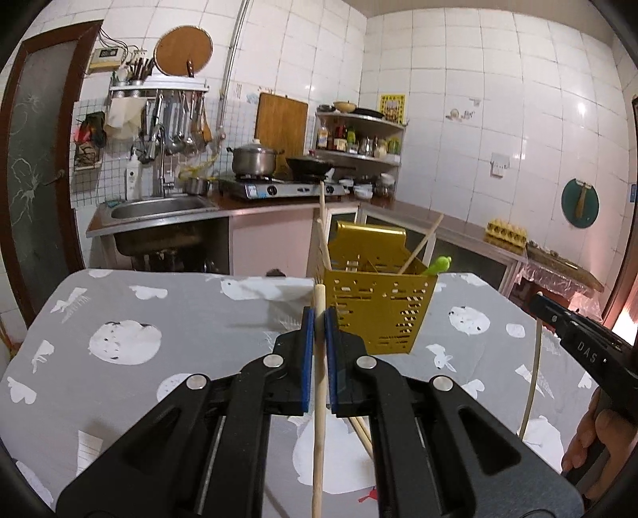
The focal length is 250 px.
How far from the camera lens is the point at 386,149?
186.2 centimetres

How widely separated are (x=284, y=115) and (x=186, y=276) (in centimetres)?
152.9

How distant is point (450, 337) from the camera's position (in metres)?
0.366

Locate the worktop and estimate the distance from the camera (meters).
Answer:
(180, 318), 0.322 meters

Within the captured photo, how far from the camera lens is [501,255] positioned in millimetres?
997

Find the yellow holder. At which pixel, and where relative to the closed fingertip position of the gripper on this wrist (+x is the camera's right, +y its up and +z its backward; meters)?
(379,314), offset (0.076, -0.042, -0.168)

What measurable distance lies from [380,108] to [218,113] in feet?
4.632

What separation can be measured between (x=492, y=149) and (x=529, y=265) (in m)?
0.903

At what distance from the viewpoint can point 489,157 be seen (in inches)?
53.68

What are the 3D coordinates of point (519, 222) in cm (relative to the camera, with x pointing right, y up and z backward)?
(140.9, 21.8, -129.8)

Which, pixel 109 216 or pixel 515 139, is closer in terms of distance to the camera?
pixel 109 216

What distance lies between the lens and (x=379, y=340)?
0.315 meters

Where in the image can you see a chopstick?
(318, 418)

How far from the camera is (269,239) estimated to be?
1.236 m

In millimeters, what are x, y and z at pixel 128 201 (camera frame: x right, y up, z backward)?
(-983, 271, -970)

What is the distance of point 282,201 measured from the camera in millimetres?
1200

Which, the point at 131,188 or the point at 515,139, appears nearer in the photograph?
the point at 131,188

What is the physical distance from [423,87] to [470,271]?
152.0 centimetres

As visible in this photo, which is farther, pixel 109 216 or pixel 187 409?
pixel 109 216

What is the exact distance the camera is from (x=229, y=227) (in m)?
1.010
